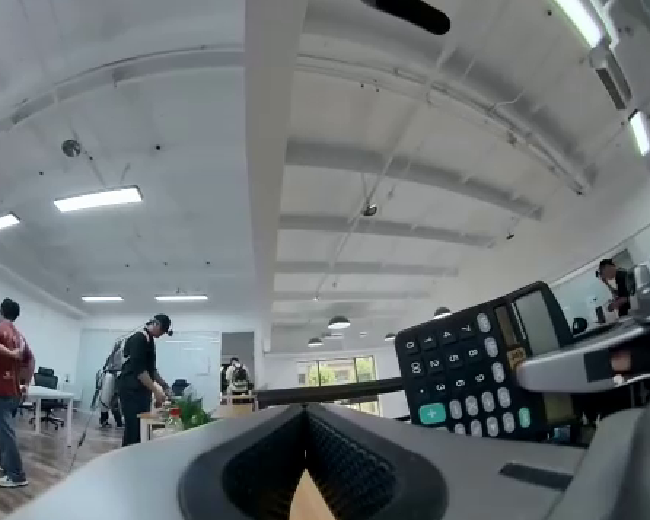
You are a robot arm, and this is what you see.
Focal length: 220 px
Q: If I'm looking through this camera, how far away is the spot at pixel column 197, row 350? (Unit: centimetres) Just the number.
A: 527.9
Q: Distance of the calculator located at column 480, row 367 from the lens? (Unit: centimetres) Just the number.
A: 15.5
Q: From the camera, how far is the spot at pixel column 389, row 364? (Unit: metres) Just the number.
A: 6.844
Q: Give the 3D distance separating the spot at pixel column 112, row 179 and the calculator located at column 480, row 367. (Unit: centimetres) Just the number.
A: 435.9
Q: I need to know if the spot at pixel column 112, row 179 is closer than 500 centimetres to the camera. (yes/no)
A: yes
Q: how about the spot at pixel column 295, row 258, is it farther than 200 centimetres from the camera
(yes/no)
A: yes
